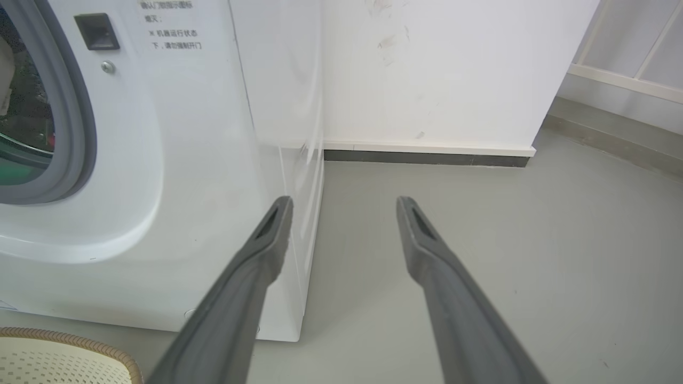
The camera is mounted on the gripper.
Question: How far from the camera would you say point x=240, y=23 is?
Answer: about 15.6 centimetres

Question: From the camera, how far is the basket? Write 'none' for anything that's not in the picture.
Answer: about 31.8 centimetres

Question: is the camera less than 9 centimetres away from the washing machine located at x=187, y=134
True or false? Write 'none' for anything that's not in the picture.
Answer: false

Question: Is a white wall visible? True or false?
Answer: true

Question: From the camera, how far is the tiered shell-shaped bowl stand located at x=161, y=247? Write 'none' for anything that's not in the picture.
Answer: none

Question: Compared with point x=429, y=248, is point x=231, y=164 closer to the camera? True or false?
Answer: false

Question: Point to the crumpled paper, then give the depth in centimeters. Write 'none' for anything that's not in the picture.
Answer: none

